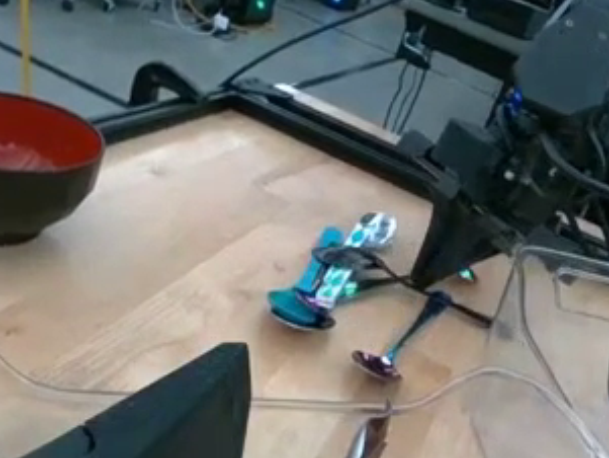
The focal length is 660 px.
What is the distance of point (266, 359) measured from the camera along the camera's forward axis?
400mm

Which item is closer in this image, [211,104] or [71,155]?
[71,155]

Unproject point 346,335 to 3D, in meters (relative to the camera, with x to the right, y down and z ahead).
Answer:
(0.030, 0.073, 0.447)

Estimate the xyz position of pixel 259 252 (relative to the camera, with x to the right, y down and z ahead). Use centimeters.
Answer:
(-3.3, 1.8, 50.9)

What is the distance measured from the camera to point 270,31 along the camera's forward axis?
458.2cm

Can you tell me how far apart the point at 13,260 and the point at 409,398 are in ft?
0.845

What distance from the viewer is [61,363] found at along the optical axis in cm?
35.2

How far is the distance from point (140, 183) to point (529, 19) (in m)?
0.769

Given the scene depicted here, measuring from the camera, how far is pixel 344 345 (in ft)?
1.426

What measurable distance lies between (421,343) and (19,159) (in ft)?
0.975

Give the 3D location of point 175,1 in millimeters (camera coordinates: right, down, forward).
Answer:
(-796, -1421, 4213)

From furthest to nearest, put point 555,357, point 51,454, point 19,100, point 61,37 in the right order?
point 61,37, point 555,357, point 19,100, point 51,454

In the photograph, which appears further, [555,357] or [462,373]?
[555,357]

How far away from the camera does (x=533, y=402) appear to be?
43.8cm

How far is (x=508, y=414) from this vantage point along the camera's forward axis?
0.418 meters

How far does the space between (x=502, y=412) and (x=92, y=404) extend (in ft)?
0.830

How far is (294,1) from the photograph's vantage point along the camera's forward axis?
5382 mm

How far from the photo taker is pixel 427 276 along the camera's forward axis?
535 mm

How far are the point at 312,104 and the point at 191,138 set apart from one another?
219 millimetres

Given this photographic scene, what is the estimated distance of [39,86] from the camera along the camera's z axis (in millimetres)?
2806

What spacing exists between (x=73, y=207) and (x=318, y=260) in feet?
0.585

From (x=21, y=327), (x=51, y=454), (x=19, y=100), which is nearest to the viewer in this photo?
(x=51, y=454)
